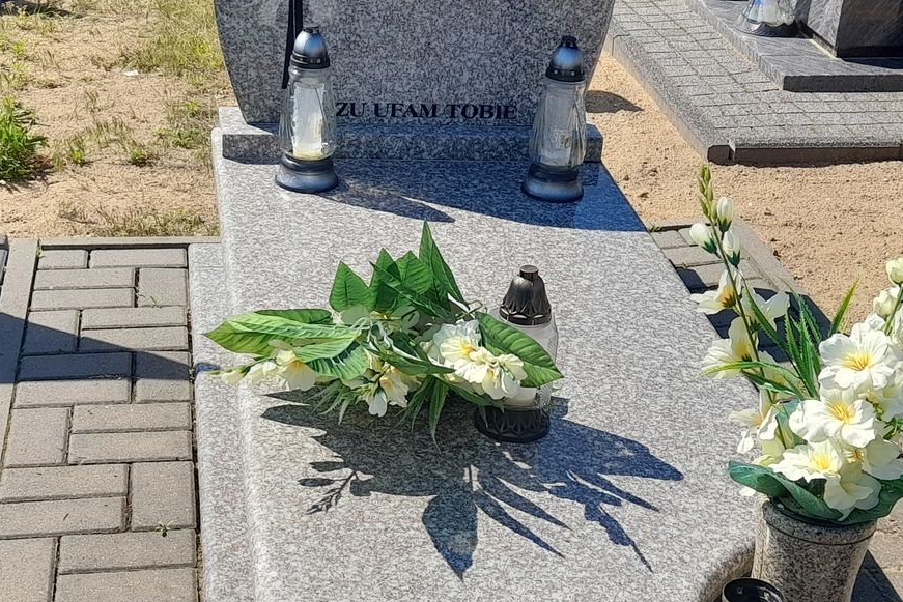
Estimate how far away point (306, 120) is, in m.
2.853
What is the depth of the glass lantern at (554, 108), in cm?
293.2
